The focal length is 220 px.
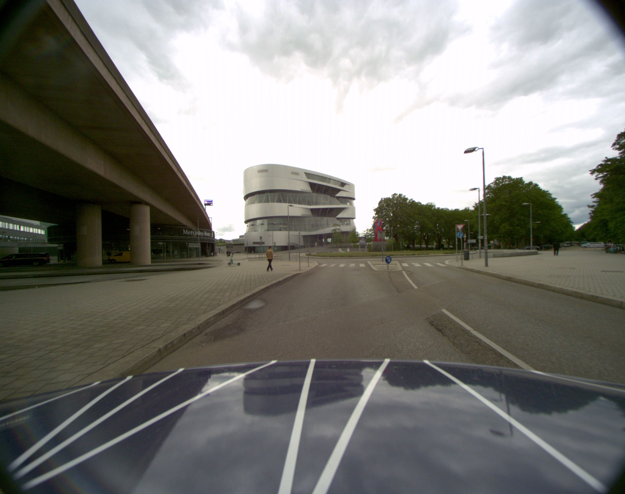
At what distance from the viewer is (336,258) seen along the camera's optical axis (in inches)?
1267

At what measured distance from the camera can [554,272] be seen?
33.3 feet

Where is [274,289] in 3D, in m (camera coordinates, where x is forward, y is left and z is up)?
(9.32, 1.66, -1.69)

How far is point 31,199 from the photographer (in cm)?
2904

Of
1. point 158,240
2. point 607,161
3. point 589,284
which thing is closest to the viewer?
point 589,284

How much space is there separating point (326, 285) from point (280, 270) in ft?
30.4

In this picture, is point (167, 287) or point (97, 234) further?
point (97, 234)

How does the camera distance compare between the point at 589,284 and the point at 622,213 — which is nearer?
the point at 589,284

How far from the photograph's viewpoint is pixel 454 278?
1021 cm

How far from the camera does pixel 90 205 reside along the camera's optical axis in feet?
81.6

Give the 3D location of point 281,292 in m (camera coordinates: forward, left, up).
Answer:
(8.66, 1.28, -1.72)

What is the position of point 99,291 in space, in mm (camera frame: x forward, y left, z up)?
(8275, 8081, -1572)

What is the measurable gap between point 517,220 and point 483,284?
68.4 metres

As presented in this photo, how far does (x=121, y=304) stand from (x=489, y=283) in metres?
12.8

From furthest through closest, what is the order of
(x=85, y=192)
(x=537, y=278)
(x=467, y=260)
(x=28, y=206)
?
(x=28, y=206) > (x=85, y=192) > (x=467, y=260) > (x=537, y=278)

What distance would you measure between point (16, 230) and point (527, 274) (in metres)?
107

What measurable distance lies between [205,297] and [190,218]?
57136 mm

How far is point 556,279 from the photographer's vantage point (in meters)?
8.19

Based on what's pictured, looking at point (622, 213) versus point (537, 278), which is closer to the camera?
point (537, 278)

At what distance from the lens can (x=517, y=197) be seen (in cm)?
5872

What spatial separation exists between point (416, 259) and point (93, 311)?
84.8ft

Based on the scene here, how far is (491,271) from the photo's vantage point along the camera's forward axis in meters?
11.1

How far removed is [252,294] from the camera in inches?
305
